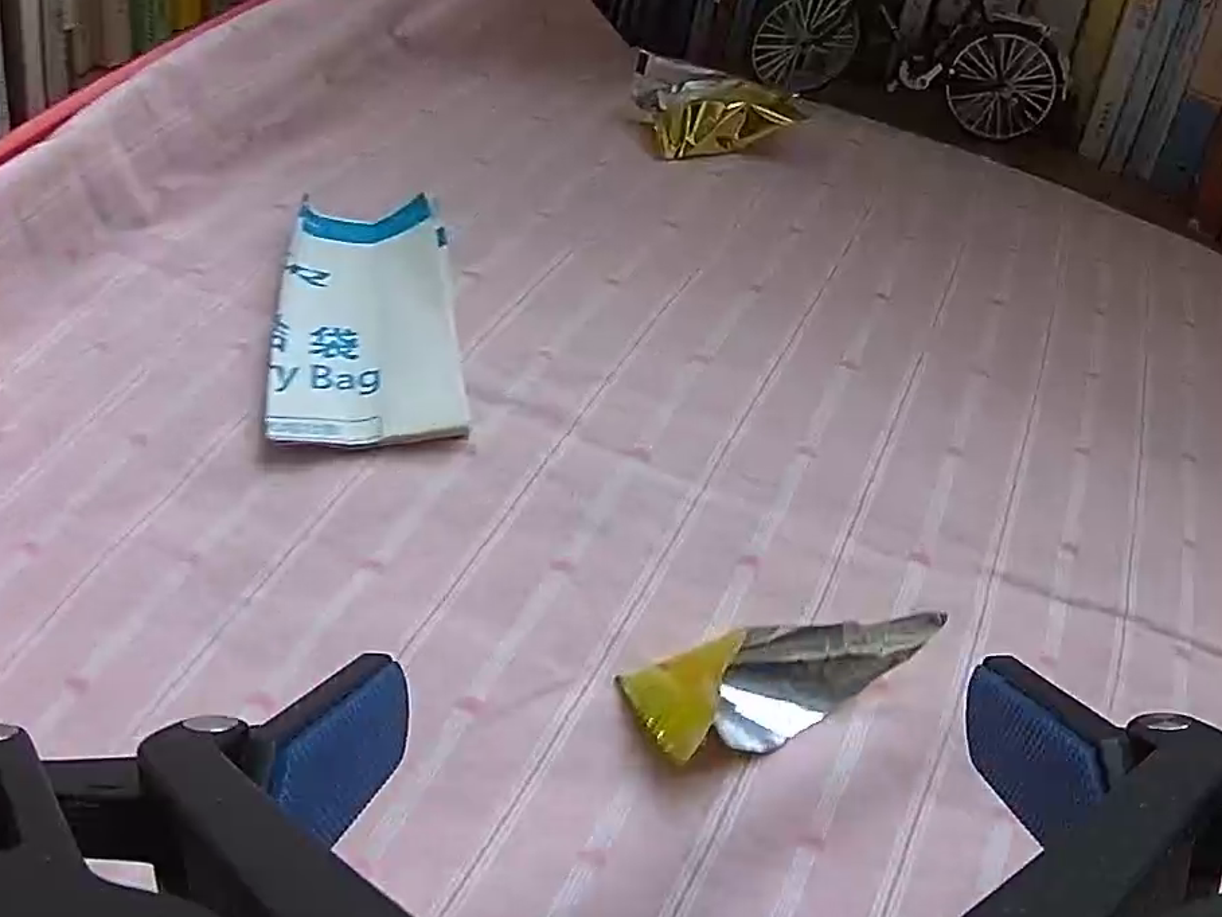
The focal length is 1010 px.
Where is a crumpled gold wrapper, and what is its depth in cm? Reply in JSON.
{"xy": [718, 124], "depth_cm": 43.3}
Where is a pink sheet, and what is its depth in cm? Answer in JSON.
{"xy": [1105, 453], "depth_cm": 33.1}
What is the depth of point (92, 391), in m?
0.276
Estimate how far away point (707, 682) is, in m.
0.230
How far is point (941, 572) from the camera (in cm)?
28.1
